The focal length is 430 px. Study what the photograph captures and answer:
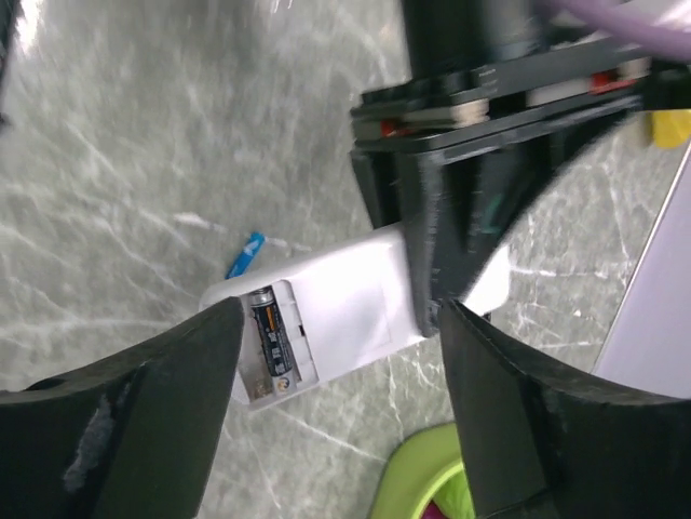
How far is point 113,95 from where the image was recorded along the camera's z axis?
0.848 ft

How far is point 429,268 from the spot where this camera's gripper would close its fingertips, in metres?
0.040

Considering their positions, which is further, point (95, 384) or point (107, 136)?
point (107, 136)

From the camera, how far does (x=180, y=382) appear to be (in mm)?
97

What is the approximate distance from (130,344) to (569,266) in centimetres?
48.4

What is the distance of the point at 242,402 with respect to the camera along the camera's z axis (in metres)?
0.167

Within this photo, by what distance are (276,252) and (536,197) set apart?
0.216 meters

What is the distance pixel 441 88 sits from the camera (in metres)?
0.131

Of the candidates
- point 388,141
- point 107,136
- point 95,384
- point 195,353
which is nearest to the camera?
point 95,384

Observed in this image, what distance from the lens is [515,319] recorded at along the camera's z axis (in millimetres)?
501

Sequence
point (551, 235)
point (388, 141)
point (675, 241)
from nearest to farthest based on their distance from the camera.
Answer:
point (388, 141) < point (551, 235) < point (675, 241)

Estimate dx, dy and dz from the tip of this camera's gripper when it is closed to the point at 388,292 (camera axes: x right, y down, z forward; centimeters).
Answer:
(1.9, -0.4, 2.5)

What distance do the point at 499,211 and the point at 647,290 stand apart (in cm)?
57.7

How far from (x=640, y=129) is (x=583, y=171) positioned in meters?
0.108

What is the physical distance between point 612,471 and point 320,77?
31.3cm

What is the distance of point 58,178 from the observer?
257 mm

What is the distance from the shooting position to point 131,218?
282mm

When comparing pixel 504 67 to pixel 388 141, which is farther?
pixel 388 141

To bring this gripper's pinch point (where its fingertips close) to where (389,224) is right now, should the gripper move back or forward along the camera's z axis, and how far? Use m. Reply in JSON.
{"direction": "forward", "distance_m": 0.037}

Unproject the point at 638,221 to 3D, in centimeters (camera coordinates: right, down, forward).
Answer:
(38.5, -4.9, 56.8)

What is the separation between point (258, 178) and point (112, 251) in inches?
4.34

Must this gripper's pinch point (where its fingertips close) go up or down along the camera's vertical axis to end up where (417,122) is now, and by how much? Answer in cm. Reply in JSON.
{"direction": "up", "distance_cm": 6.4}

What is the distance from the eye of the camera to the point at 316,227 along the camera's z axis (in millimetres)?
347

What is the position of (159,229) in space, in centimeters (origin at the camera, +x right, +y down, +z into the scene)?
(-13.4, -1.9, 29.2)

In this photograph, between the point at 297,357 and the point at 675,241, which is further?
the point at 675,241

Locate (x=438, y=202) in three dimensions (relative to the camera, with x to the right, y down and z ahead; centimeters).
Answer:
(3.1, -2.0, 15.4)

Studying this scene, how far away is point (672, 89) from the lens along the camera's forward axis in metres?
0.186
